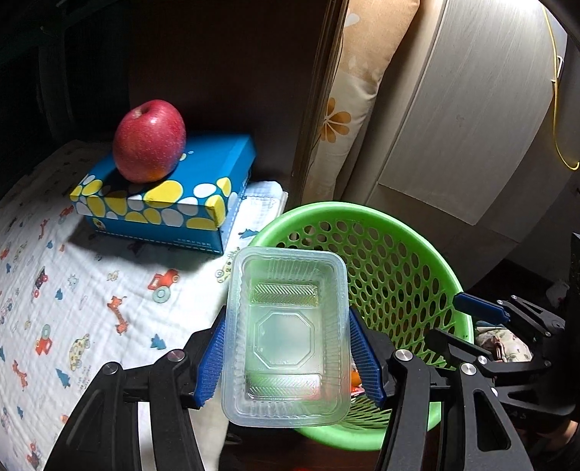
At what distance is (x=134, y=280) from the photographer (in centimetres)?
23.3

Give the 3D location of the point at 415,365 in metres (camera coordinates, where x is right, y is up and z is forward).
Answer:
(0.044, -0.044, 0.064)

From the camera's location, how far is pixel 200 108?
287 millimetres

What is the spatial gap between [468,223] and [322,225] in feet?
1.898

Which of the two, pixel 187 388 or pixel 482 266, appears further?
pixel 482 266

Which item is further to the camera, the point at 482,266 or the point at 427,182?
the point at 482,266

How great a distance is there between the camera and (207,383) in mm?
69

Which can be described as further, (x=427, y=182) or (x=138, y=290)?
(x=427, y=182)

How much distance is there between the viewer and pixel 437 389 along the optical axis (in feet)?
0.185

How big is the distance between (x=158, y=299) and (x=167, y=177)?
5.26 inches

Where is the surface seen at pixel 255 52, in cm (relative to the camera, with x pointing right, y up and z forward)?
(-4.2, 22.8, 22.4)

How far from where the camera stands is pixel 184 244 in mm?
260

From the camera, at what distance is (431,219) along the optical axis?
61.3 cm

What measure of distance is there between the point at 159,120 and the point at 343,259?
0.298 m

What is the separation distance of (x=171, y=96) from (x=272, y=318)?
1.120 ft

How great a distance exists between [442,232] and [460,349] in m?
0.646

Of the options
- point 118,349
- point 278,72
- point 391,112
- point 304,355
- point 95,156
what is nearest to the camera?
point 304,355

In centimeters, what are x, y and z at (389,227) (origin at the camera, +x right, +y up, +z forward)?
(13.0, 1.1, 28.9)

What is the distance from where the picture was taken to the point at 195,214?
0.691 feet

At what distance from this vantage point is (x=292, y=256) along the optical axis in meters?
0.119

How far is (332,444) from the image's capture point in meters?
0.115

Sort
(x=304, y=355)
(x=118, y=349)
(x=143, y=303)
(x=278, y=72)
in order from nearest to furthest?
(x=304, y=355) < (x=118, y=349) < (x=143, y=303) < (x=278, y=72)

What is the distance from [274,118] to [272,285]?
246mm
